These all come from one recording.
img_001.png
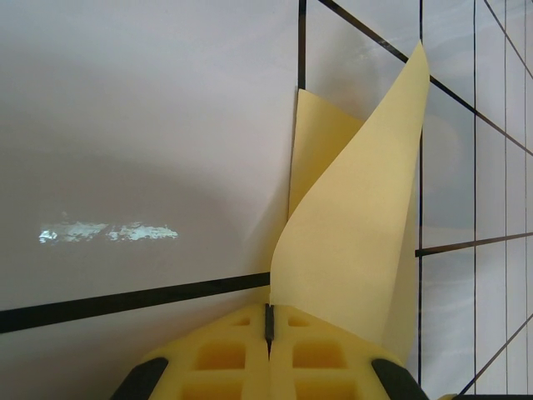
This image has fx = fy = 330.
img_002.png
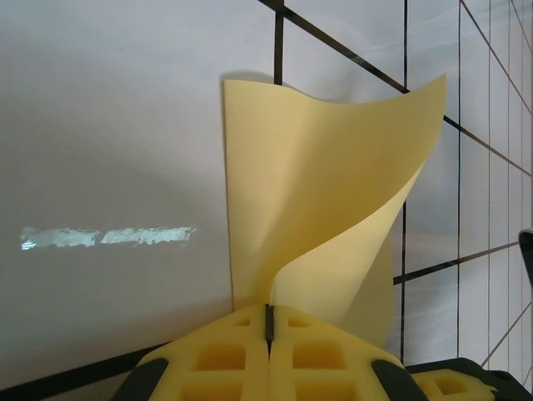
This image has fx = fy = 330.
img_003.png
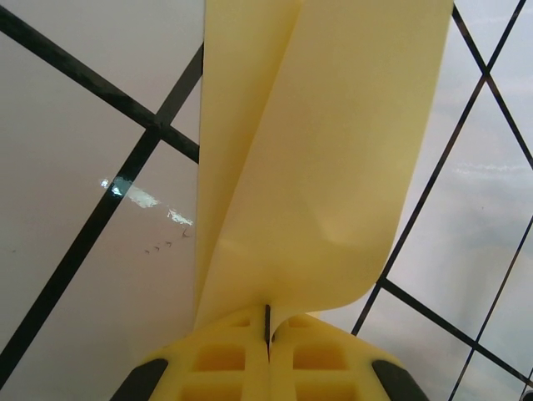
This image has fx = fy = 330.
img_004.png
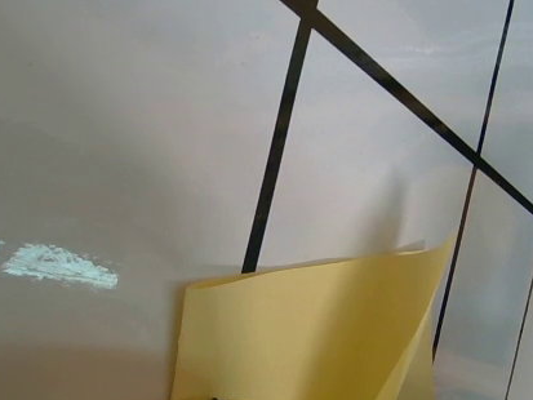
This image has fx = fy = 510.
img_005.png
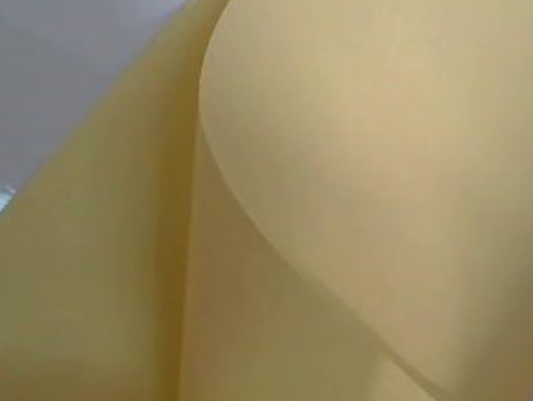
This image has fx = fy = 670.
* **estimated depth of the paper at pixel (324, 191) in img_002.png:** 118 mm.
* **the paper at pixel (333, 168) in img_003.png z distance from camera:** 115 mm.
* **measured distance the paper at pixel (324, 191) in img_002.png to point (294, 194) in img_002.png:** 16 mm.
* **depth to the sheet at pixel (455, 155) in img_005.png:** 104 mm.
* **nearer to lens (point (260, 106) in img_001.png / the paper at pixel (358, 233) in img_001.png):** Point (260, 106) in img_001.png.
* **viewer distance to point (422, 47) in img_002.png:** 195 mm.
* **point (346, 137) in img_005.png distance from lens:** 91 mm.
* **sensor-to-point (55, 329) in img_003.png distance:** 73 mm.
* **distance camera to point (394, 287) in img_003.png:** 134 mm.
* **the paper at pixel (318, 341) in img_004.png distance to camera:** 114 mm.
